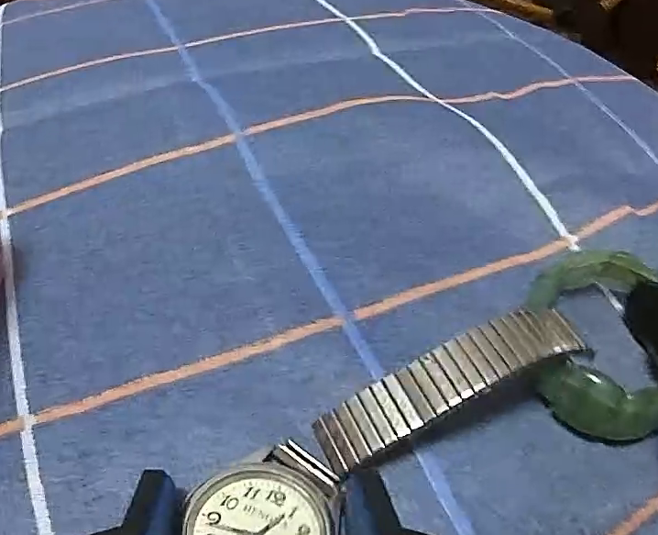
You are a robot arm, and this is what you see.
- For this image, determine the depth of pixel [235, 437]. [meters] Round it.
- 0.13 m.
- Guess how far pixel [62, 247] is from the lens. [meters] Round it.
- 0.17 m.
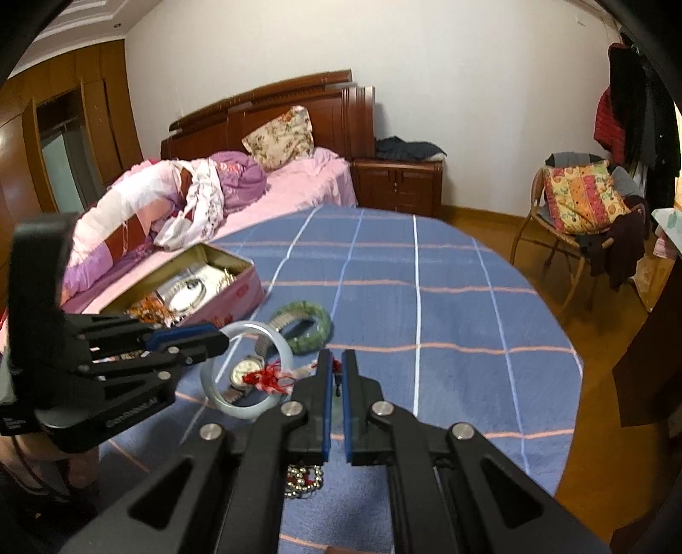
- For this image, determine the depth of pixel [428, 339]. [meters] Round it.
- 0.23 m.
- Guess how far pixel [265, 148] is from the lens. [meters] Round it.
- 1.36 m.
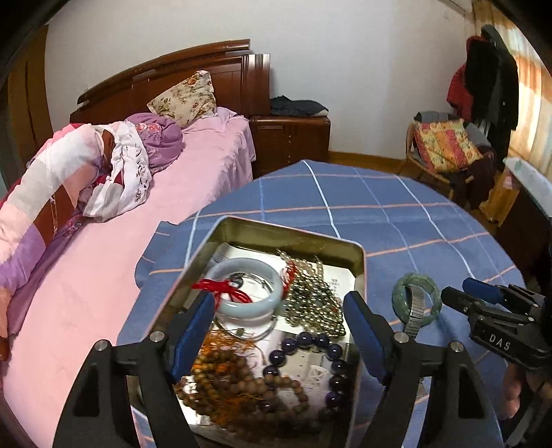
- For this image, determine the depth of pixel [286, 288]. [meters] Round it.
- 0.19 m.
- Guess how far pixel [416, 333] is from the lens. [meters] Round it.
- 0.16 m.
